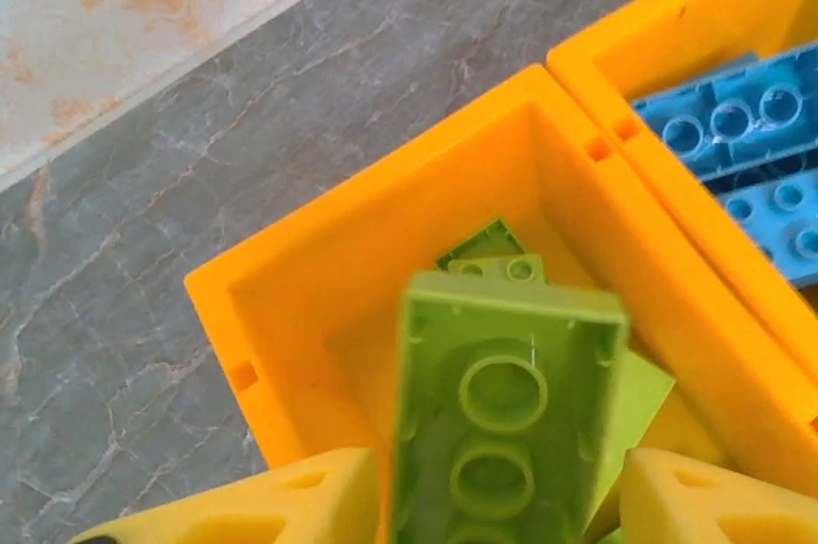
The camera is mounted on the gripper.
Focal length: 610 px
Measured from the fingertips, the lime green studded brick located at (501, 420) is 1 cm away.
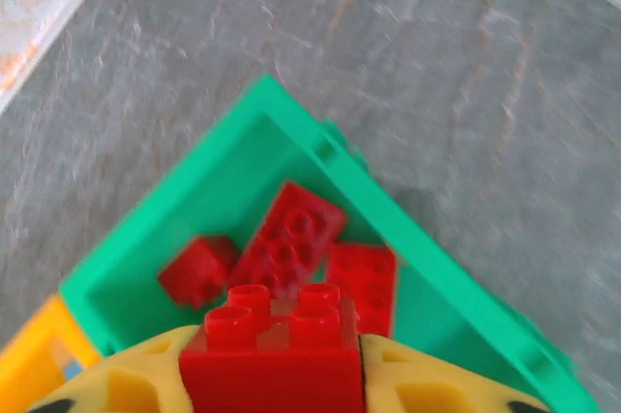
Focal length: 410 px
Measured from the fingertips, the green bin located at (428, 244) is 6 cm away.
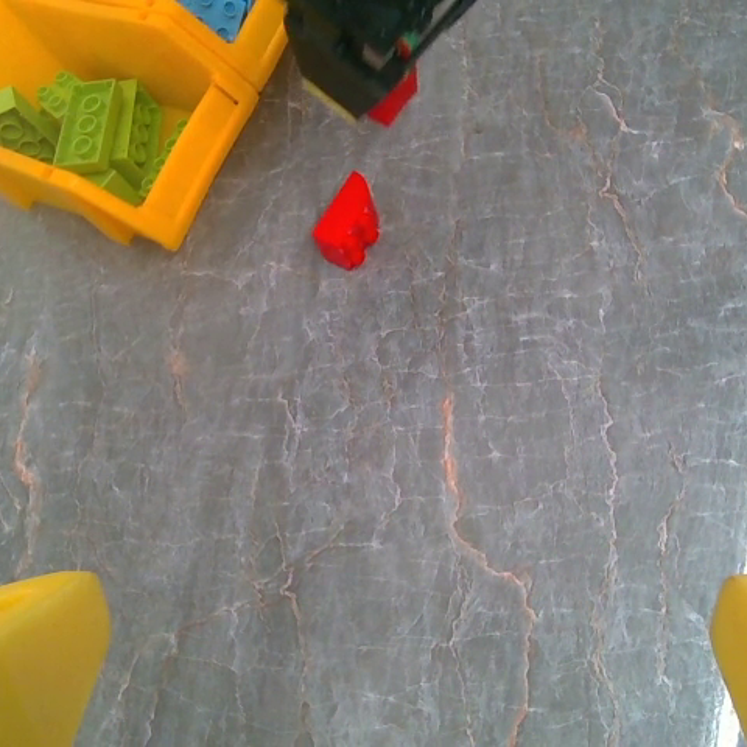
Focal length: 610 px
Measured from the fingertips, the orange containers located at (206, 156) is 35 cm away.
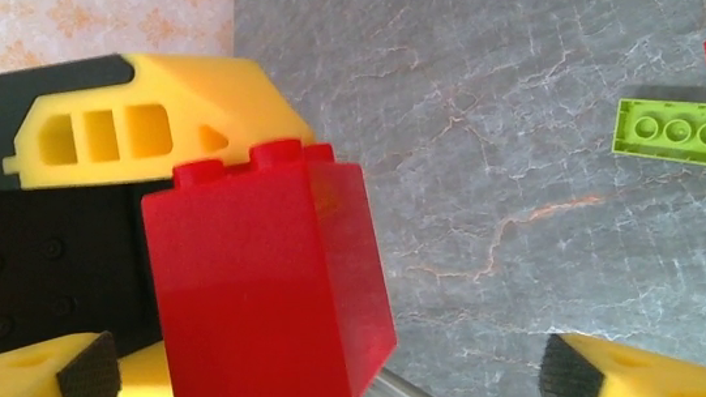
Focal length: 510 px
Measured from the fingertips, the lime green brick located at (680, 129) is 27 cm away.
